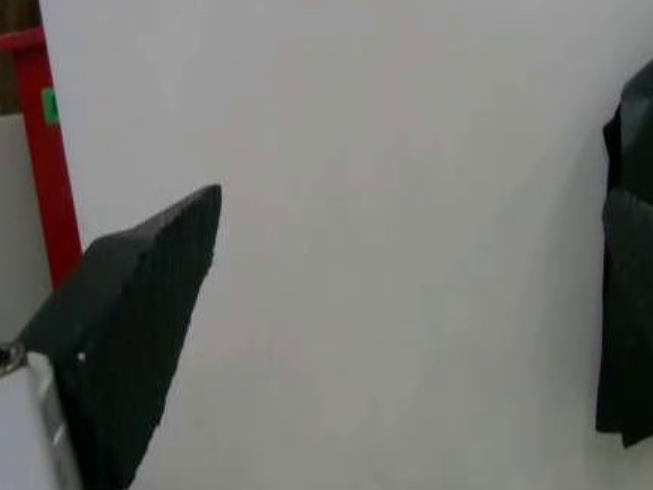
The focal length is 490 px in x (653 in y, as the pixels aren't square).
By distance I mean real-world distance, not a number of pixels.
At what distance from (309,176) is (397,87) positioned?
12.5 centimetres

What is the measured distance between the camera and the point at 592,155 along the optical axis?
0.50 m

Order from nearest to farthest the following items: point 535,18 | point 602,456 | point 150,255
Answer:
point 150,255, point 535,18, point 602,456

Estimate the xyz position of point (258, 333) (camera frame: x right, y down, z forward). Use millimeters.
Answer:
(-81, 81, 615)

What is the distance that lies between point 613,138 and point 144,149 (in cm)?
52.4

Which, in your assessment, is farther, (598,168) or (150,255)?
(598,168)

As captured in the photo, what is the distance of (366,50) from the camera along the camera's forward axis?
1.682ft

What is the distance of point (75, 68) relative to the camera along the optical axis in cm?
57.3

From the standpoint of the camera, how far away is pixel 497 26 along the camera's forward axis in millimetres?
483

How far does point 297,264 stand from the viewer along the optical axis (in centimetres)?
58.5

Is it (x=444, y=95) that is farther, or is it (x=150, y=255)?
(x=444, y=95)

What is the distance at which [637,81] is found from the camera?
0.44m

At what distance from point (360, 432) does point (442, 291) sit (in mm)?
176

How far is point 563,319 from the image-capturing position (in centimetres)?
54.5

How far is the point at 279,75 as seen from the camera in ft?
1.75

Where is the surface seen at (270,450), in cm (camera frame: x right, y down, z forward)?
(-7.0, 19.9, 65.3)

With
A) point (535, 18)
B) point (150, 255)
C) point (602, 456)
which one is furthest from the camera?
point (602, 456)

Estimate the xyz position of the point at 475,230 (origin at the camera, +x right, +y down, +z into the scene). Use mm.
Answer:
(171, -12, 538)

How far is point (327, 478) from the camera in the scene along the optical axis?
649 mm

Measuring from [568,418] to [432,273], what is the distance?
21.7 centimetres

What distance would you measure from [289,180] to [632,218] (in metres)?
0.47

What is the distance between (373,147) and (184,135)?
21.8 cm

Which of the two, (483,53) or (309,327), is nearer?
(483,53)
